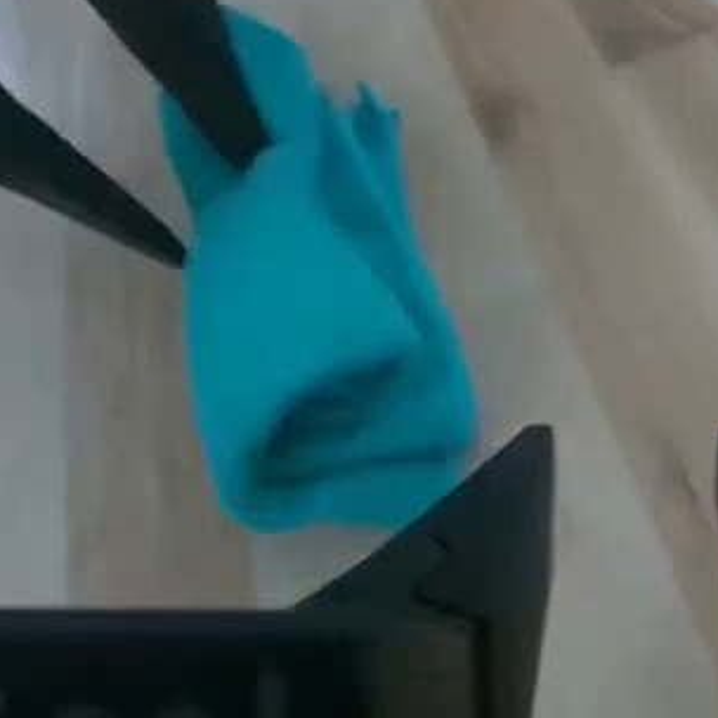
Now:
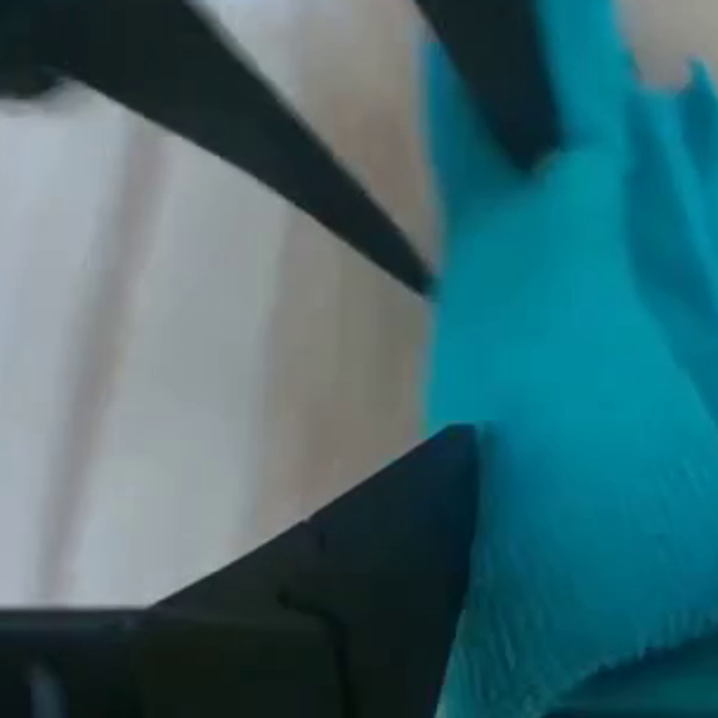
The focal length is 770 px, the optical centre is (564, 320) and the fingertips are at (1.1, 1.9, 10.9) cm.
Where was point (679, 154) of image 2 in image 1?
[358, 142]
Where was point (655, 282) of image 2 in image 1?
[348, 225]
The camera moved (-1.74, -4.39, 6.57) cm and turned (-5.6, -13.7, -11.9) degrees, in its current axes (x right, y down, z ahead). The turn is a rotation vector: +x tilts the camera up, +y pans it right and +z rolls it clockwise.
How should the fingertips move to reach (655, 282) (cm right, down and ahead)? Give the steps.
Same point in image 1: (348, 225)
Lens distortion: small
With the camera's turn undone = (348, 225) rotated by (5.6, 13.7, 11.9) degrees = (565, 129)
Disparity in y = 129 - 282 = -153 px
Pixels from centre = 129 - 320 = -191 px
Depth = (focal length · move down - pixels from centre · move ahead) / disparity = (770 · (-4.39) - (-191) · 6.57) / (-153) = (-3380.3 - (-1254.87)) / (-153) = -2125.43 / (-153) = 13.9 cm
Right of the camera = (x - centre x) · depth / focal length = (655 - 564) · 13.9 / 770 = 1.6 cm
Down from the camera = (y - centre y) · depth / focal length = (282 - 320) · 13.9 / 770 = -0.7 cm
From the fingertips = (right, down, depth) - fingertips = (1.6, -0.7, 13.9) - (1.1, 1.9, 10.9) = (0.5, -2.6, 3.0) cm
Is that point where the fingertips would close? no
